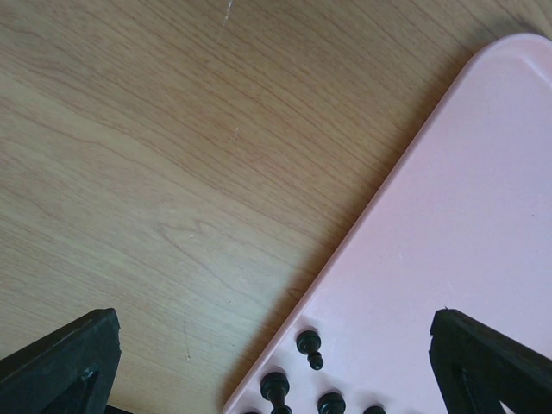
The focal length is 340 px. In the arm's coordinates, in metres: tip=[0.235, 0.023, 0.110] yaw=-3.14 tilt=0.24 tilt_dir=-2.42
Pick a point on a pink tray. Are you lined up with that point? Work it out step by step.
Pink tray: pixel (453, 233)
Where the gripper would land: (242, 223)
Gap right in the picture ~ 0.131 m
Gap up in the picture ~ -0.013 m
Picture right, in the arm's axes = (cos(yaw), sin(yaw)) = (cos(-3.14), sin(-3.14)) = (-1.000, -0.002)
Picture up, in the arm's axes = (-sin(yaw), cos(yaw)) = (0.002, -1.000)
Move = gap right * picture right + gap up * picture up = 0.131 * (-1.000, -0.002) + (-0.013) * (0.002, -1.000) = (-0.131, 0.013) m
Target = tip + move = (0.235, 0.023) + (-0.131, 0.013) = (0.104, 0.036) m
Length of the move = sqrt((-0.131)**2 + 0.013**2) = 0.132 m
Lined up (within 0.02 m)? 0.132 >= 0.02, so no
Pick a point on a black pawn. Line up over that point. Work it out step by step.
Black pawn: pixel (309, 342)
Where the gripper would land: (242, 223)
Gap right in the picture ~ 0.038 m
Gap up in the picture ~ -0.077 m
Picture right, in the arm's axes = (cos(yaw), sin(yaw)) = (cos(-3.14), sin(-3.14)) = (-1.000, -0.002)
Picture up, in the arm's axes = (-sin(yaw), cos(yaw)) = (0.002, -1.000)
Move = gap right * picture right + gap up * picture up = 0.038 * (-1.000, -0.002) + (-0.077) * (0.002, -1.000) = (-0.038, 0.077) m
Target = tip + move = (0.235, 0.023) + (-0.038, 0.077) = (0.197, 0.100) m
Length of the move = sqrt((-0.038)**2 + 0.077**2) = 0.086 m
Lined up to begin with (within 0.02 m)? 0.086 >= 0.02, so no
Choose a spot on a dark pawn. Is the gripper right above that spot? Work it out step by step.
Dark pawn: pixel (330, 398)
Where the gripper would land: (242, 223)
Gap right in the picture ~ 0.056 m
Gap up in the picture ~ -0.127 m
Picture right, in the arm's axes = (cos(yaw), sin(yaw)) = (cos(-3.14), sin(-3.14)) = (-1.000, -0.002)
Picture up, in the arm's axes = (-sin(yaw), cos(yaw)) = (0.002, -1.000)
Move = gap right * picture right + gap up * picture up = 0.056 * (-1.000, -0.002) + (-0.127) * (0.002, -1.000) = (-0.056, 0.127) m
Target = tip + move = (0.235, 0.023) + (-0.056, 0.127) = (0.179, 0.150) m
Length of the move = sqrt((-0.056)**2 + 0.127**2) = 0.139 m
Lined up (within 0.02 m)? 0.139 >= 0.02, so no
